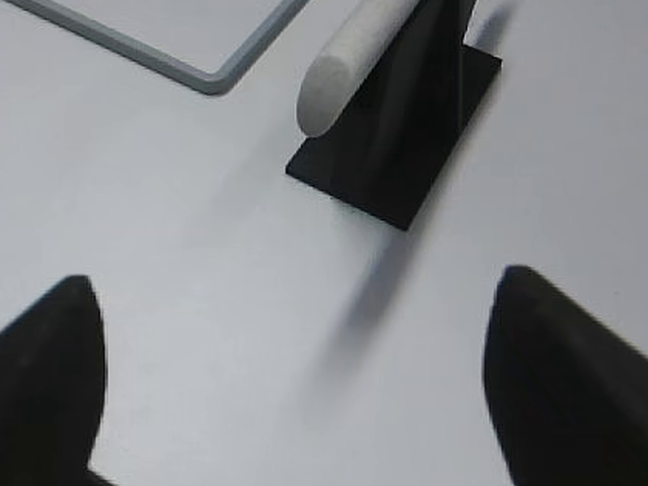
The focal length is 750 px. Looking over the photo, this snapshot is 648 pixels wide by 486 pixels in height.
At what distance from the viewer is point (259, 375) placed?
1.215 feet

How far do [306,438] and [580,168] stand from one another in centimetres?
23.3

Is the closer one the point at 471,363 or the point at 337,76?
the point at 337,76

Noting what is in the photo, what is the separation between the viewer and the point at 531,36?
51.7 cm

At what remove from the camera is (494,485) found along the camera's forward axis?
354 millimetres

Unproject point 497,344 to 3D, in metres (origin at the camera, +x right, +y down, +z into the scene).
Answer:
(0.027, 0.016, 0.120)

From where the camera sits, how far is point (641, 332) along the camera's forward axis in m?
0.401

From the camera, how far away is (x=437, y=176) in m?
0.444

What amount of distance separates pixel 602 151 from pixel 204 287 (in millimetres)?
256

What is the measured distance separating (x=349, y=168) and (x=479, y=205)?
0.083m

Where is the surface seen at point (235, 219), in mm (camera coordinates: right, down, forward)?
(-49, -13, 416)

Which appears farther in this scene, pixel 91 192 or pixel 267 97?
pixel 267 97

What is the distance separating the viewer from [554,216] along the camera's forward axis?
1.432ft

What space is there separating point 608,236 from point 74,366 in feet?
1.248

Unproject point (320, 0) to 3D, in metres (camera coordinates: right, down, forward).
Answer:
(-0.003, -0.171, 0.521)

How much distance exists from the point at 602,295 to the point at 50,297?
357mm

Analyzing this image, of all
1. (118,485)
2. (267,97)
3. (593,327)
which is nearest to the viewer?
(593,327)

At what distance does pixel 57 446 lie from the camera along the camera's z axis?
0.332 ft

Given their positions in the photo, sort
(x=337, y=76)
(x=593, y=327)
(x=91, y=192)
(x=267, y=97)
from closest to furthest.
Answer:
(x=593, y=327), (x=337, y=76), (x=91, y=192), (x=267, y=97)

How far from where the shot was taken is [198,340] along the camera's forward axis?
0.377 meters

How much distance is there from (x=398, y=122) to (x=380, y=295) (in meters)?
0.095

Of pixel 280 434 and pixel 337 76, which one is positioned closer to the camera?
pixel 337 76

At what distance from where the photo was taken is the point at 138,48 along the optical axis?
46.9 centimetres
